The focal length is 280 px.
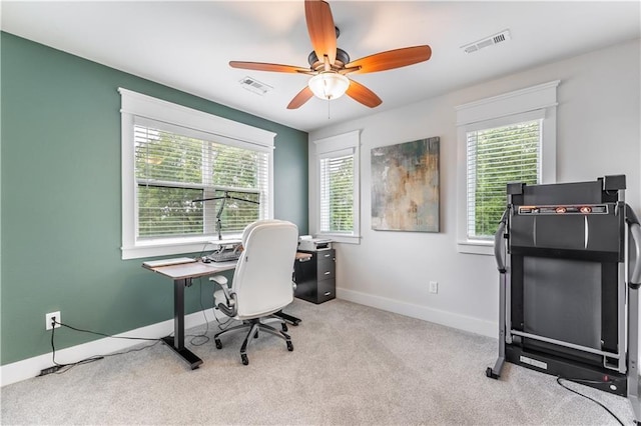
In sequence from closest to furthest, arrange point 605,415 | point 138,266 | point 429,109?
point 605,415, point 138,266, point 429,109

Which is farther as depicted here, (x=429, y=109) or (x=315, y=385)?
(x=429, y=109)

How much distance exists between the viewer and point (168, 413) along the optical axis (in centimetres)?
168

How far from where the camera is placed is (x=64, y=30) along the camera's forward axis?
2.00 meters

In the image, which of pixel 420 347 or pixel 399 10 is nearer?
pixel 399 10

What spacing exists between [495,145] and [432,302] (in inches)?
69.8

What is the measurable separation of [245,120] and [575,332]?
12.5ft

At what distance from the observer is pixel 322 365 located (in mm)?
2207

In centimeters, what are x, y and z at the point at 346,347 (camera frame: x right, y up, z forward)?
(23, -120, 251)

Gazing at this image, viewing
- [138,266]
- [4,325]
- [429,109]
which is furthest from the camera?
[429,109]

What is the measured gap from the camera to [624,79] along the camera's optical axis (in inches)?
84.6

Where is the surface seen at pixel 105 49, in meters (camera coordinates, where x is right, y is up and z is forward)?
(-1.70, 1.30, 2.23)

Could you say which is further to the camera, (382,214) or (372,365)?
(382,214)

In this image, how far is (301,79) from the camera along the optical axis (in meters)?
2.70

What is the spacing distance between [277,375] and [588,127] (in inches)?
124

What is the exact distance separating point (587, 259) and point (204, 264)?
3.04 m

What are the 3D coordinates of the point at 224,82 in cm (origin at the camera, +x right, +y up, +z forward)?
(-94, 129, 276)

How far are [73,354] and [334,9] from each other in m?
3.22

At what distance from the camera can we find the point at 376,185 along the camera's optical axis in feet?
11.8

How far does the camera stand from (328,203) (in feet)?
14.0

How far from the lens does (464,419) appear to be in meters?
1.63

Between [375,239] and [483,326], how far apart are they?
4.86 ft

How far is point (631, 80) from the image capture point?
2.12 m
